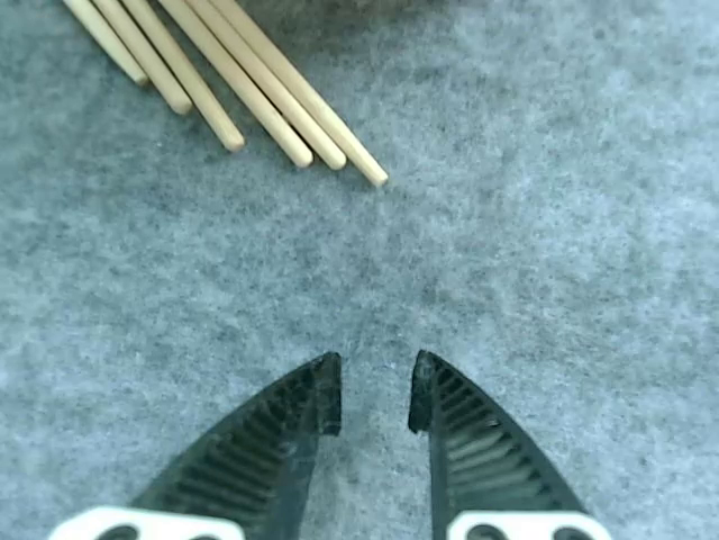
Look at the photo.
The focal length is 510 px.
In camera coordinates, the spot at column 429, row 334 has a depth of 139 mm.
The spot at column 274, row 63 is at a depth of 144 mm.
The distance between the lens and the spot at column 349, row 362 is 137 mm.
